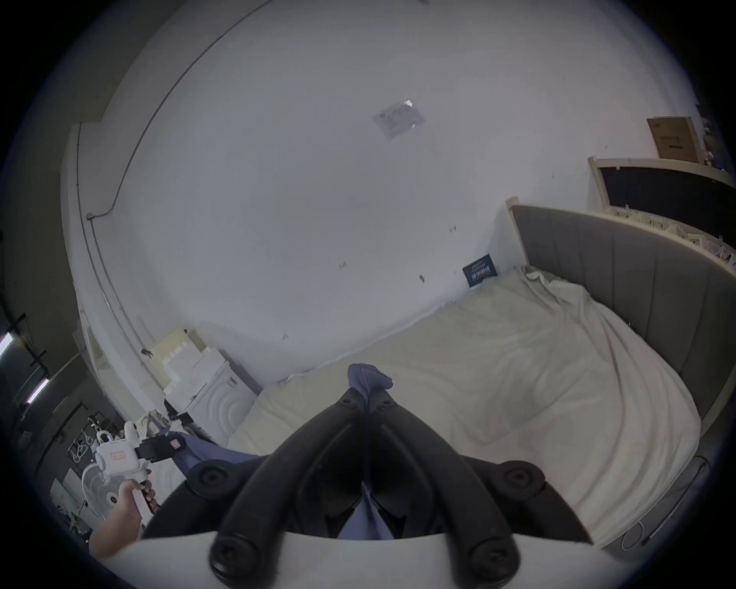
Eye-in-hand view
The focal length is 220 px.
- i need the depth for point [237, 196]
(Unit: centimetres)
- ~109.3 centimetres
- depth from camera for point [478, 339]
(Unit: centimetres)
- ~75.1 centimetres
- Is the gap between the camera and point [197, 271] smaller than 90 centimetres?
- nope
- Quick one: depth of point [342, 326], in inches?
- ~52.4 inches
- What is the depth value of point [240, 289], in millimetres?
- ~1330 millimetres
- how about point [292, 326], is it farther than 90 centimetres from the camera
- yep
